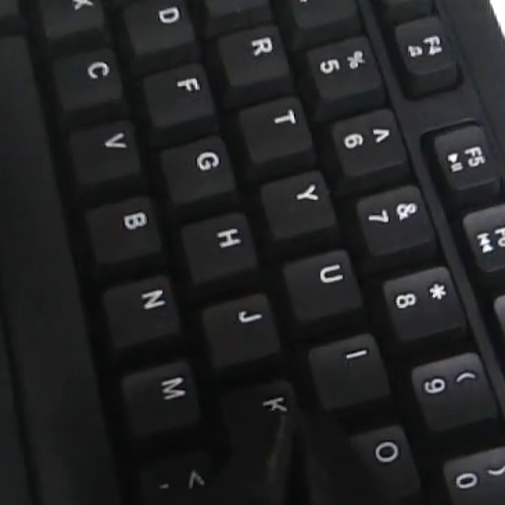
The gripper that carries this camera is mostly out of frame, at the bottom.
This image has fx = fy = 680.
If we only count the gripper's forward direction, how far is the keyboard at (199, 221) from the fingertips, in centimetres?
About 4.8 centimeters
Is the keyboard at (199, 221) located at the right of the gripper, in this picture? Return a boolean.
False
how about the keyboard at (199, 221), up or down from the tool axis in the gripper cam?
Up
